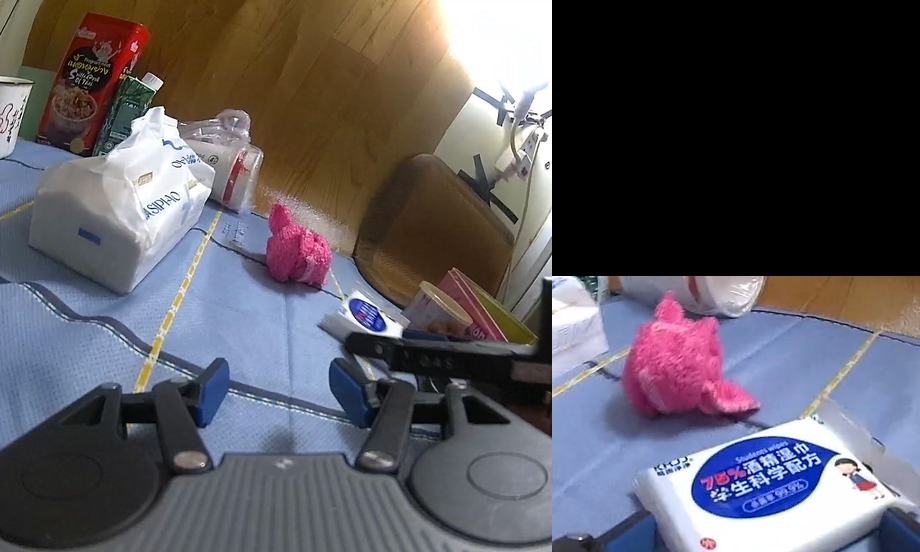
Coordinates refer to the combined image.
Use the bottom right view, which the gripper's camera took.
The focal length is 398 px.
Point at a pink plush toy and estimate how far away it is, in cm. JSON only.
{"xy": [679, 370], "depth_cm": 19.4}
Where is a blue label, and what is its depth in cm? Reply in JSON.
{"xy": [772, 500], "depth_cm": 15.0}
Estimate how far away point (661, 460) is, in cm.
19.4
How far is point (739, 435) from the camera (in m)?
0.21
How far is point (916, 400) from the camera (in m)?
0.24
